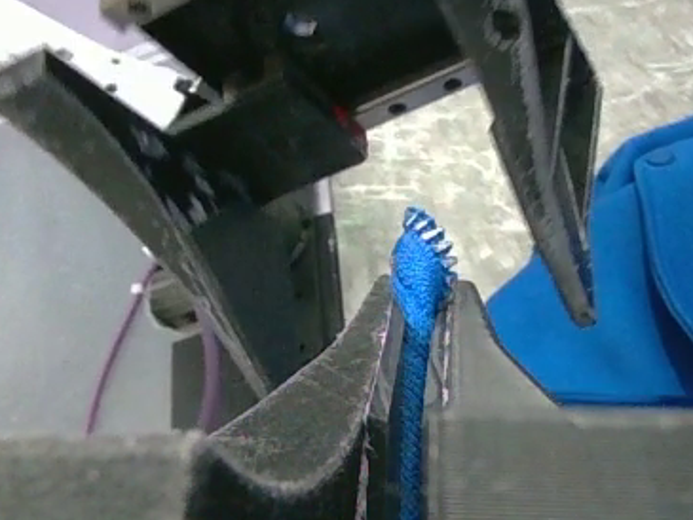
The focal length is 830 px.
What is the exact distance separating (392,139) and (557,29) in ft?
1.358

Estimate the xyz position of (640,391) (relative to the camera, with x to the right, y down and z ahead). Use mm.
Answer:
(142, 64, 388)

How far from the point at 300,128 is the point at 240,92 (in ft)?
0.070

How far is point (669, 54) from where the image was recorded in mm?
559

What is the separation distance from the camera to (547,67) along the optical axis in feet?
0.722

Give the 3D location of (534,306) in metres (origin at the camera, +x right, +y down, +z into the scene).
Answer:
(0.101, 0.025, 0.434)

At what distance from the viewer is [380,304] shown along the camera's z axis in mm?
125

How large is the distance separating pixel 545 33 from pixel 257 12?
0.263ft

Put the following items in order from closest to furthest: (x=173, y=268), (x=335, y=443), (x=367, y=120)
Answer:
1. (x=335, y=443)
2. (x=173, y=268)
3. (x=367, y=120)

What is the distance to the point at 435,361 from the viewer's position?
0.342 feet

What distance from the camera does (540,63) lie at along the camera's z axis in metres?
0.220

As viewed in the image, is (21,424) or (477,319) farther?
(21,424)

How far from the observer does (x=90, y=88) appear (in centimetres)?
22.3

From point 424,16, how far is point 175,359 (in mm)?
423

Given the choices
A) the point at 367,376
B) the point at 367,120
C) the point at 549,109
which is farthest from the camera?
the point at 367,120

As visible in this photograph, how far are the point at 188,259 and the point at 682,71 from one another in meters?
0.436

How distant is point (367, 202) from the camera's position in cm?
60.7

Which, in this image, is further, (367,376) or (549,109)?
(549,109)

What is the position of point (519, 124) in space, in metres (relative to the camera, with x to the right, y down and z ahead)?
(0.043, -0.033, 0.197)

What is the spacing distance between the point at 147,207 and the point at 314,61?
64 mm

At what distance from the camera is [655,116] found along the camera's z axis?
53.7 cm

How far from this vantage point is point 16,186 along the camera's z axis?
0.779 metres
